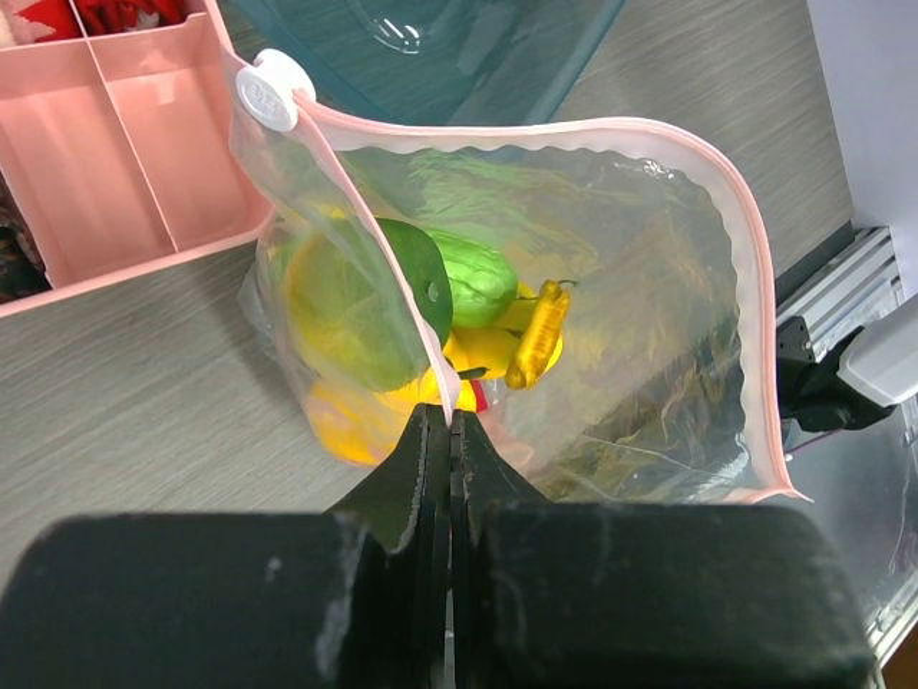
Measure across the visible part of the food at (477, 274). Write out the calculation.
True size: about 4.3 cm
Endpoints: (467, 239), (491, 322)
Size in pixels = sqrt((491 - 467)^2 + (322 - 239)^2) = 86 px
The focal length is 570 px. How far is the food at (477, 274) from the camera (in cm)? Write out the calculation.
Depth = focal length * true size / size in pixels = 570 * 4.3 / 86 = 28.5 cm
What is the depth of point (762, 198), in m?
0.616
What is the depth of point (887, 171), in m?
0.683
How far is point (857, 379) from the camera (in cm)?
48.4
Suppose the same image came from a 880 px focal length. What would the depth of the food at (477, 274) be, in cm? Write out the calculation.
Depth = focal length * true size / size in pixels = 880 * 4.3 / 86 = 44.0 cm
